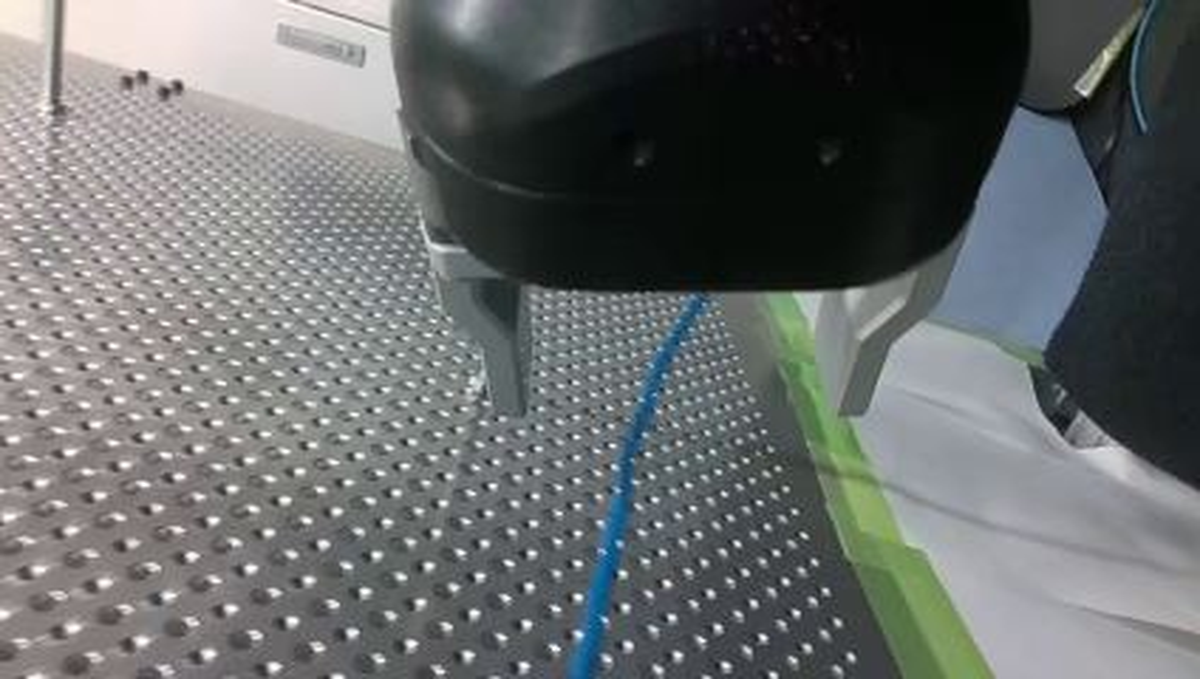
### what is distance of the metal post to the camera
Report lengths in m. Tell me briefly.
Looks like 0.585 m.

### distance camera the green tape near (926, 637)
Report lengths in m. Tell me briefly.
Maybe 0.389 m.

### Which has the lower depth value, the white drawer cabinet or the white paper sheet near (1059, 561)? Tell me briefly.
The white paper sheet, it seems.

